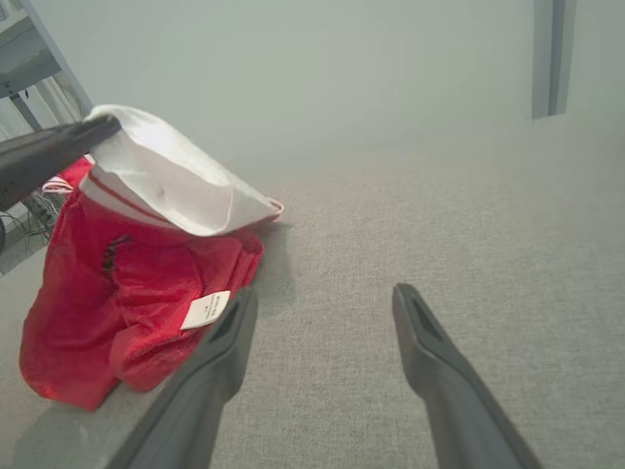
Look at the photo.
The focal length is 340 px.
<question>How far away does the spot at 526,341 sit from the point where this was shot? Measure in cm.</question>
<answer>16.6 cm</answer>
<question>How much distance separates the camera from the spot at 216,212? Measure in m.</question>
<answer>0.215 m</answer>
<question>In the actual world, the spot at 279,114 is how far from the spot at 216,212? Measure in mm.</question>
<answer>607 mm</answer>
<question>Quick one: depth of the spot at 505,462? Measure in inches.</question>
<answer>2.0 in</answer>
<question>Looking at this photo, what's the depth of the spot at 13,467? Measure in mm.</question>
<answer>214 mm</answer>
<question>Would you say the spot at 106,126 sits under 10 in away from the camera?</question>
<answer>yes</answer>
